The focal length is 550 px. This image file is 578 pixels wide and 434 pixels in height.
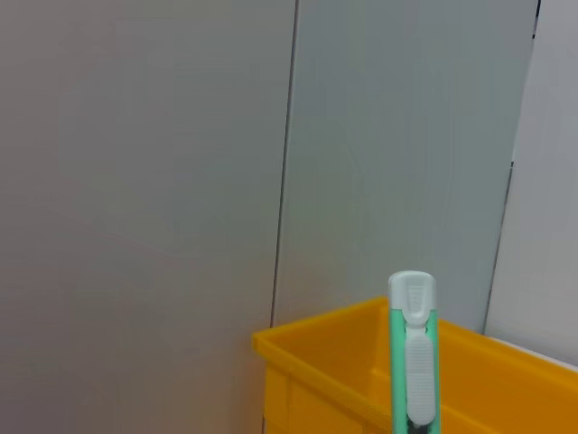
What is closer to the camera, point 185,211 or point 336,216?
point 185,211

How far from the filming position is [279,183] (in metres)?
0.375

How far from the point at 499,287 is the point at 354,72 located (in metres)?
0.413

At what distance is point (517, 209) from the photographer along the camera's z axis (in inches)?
26.52

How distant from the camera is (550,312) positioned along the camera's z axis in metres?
0.665

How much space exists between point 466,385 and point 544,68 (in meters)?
0.412

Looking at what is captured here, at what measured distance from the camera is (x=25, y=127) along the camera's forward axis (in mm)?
249

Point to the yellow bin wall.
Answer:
(334, 370)

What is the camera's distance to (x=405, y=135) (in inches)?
18.83

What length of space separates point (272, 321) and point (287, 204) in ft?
0.284

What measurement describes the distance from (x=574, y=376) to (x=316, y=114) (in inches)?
9.28

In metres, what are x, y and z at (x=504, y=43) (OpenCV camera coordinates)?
(0.231, -0.184, 0.582)

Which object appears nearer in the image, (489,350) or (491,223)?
(489,350)

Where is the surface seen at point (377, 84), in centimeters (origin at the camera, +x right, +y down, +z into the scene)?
(7.4, -10.6, 43.3)

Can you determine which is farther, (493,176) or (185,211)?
(493,176)

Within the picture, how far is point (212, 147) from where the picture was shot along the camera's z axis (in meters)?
0.327

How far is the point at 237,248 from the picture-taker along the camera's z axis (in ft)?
1.180

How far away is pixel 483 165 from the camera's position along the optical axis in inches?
24.10
